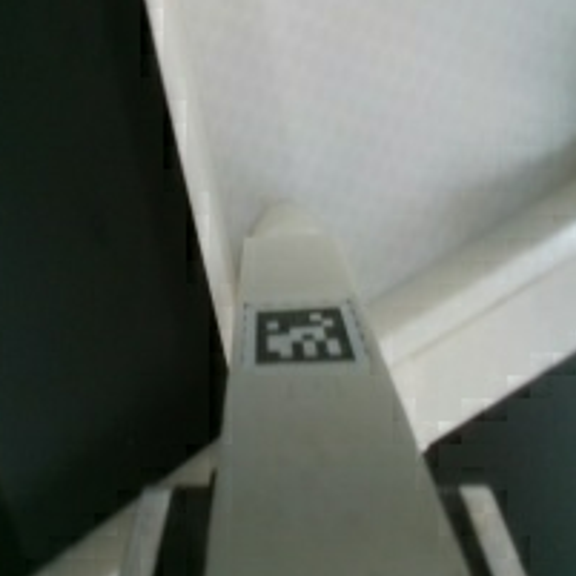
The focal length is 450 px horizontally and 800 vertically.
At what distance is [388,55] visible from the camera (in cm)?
17.7

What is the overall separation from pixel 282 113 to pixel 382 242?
0.167 ft

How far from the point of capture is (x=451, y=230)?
7.42 inches

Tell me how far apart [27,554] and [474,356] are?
19.1cm

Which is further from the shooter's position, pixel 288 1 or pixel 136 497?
pixel 136 497

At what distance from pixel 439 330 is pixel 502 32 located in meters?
0.072

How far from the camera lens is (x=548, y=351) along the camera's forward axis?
0.563ft

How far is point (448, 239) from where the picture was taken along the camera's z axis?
0.620 feet

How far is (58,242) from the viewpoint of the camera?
7.03 inches

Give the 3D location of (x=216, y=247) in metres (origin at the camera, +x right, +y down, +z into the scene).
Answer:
(-0.025, -0.008, 0.156)

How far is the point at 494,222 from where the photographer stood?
189mm

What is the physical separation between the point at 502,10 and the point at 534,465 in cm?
11.5

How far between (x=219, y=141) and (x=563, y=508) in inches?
7.24

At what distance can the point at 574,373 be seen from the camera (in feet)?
0.671

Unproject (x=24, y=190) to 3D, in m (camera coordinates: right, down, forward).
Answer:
(-0.102, -0.021, 0.175)

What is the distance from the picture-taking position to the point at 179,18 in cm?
16.1

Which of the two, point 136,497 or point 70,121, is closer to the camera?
point 70,121

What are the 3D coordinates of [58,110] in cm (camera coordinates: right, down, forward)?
(-8.7, -3.8, 17.1)

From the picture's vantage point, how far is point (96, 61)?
170 mm

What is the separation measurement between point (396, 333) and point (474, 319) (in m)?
0.029
